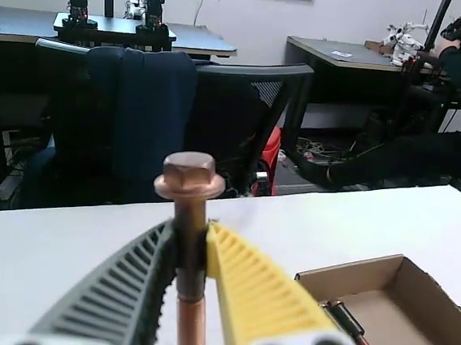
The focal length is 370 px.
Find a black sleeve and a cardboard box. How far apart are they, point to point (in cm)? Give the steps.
Black sleeve: at (454, 60), depth ≈ 160.0 cm
Cardboard box: at (399, 306), depth ≈ 42.4 cm
Gap across the image ≈ 102.5 cm
Depth gap = 160.0 - 42.4 = 117.6 cm
Distance = √(gap across the image² + depth gap²) = √(102.5² + 117.6²) = 156.0 cm
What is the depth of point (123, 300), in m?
0.088
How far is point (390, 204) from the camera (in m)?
0.623
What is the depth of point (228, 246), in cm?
10.5
